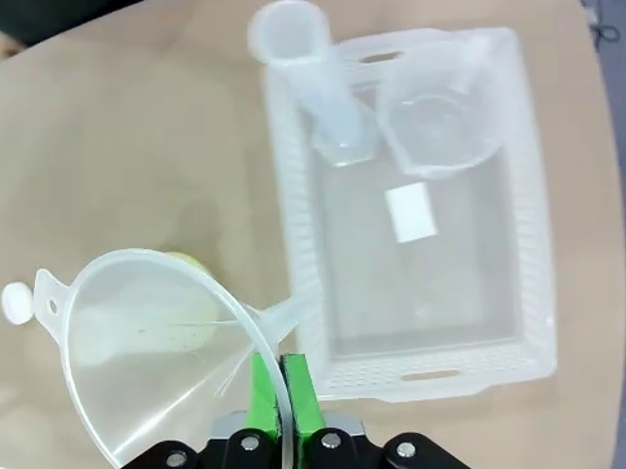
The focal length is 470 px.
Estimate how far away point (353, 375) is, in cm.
41.2
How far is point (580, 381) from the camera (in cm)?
38.8
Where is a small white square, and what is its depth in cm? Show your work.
Location: (410, 207)
Opposite edges: (405, 187), (417, 238)
Size in pixels = √((417 − 405)² + (238 − 187)²) = 52 px
Real size ≈ 4.9 cm
Distance = focal length × real size / size in pixels = 470 × 4.9 / 52 = 44.3 cm
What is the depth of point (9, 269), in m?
0.56
